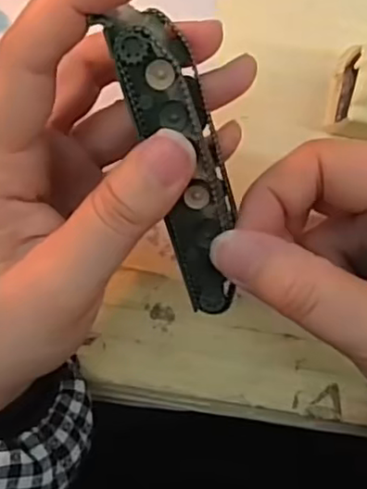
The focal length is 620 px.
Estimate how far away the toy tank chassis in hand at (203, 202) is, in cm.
19.8
